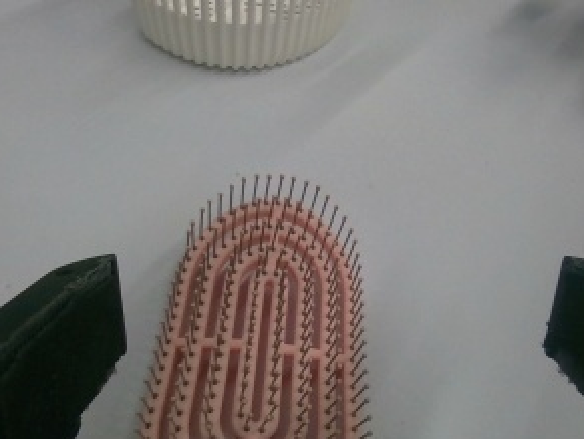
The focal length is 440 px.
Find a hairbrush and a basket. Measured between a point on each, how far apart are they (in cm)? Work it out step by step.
Hairbrush: at (266, 343), depth ≈ 16.1 cm
Basket: at (240, 31), depth ≈ 23.3 cm
Gap across the image ≈ 15.1 cm
Depth gap = 23.3 − 16.1 = 7.2 cm
Straight-line distance = √(gap across the image² + depth gap²) = √(15.1² + 7.2²) = 16.7 cm
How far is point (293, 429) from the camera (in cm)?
14.0
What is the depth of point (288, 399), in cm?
15.0
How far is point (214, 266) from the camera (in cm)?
17.4
